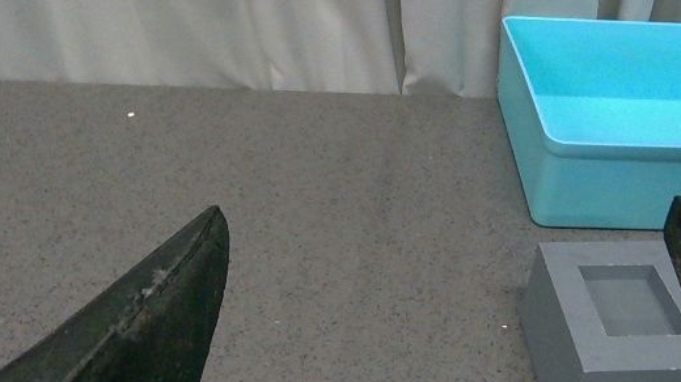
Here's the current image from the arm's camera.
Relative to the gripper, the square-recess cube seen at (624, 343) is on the right.
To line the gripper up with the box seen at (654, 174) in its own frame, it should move 20.1cm to the right and 17.7cm down.
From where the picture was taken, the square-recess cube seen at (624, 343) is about 28.3cm away.
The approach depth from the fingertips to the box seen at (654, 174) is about 26.1cm.
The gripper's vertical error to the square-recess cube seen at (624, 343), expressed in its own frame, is 17.9cm down.
